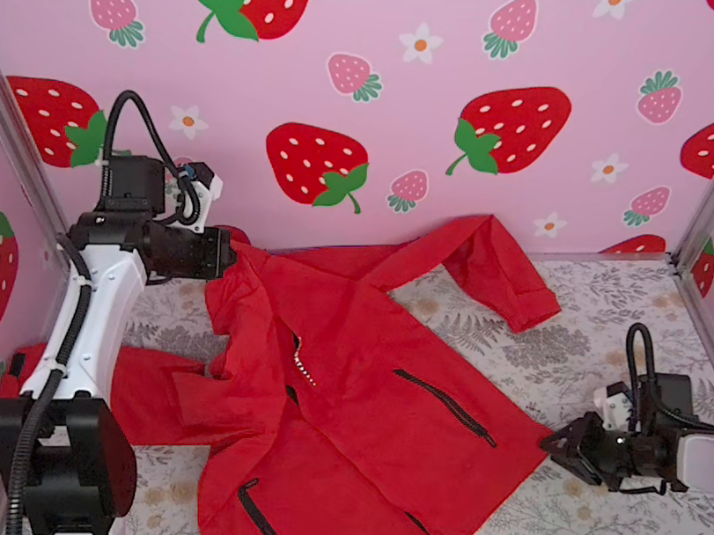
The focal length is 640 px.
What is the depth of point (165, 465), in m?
0.964
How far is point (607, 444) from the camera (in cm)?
83.7
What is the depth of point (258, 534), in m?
0.884
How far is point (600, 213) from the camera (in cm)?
119.6
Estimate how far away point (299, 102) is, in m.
1.032
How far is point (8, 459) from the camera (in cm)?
52.0
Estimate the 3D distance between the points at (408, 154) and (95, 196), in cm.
56.5
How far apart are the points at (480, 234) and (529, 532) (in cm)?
51.0
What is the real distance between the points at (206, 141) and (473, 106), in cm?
44.0
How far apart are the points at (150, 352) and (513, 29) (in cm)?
76.8
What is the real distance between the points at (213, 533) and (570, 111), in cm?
84.7
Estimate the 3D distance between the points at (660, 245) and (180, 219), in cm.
95.6
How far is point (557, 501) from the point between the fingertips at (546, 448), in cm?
7.6
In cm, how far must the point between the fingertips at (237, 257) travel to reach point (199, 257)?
11.0
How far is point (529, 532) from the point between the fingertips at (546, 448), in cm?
12.6
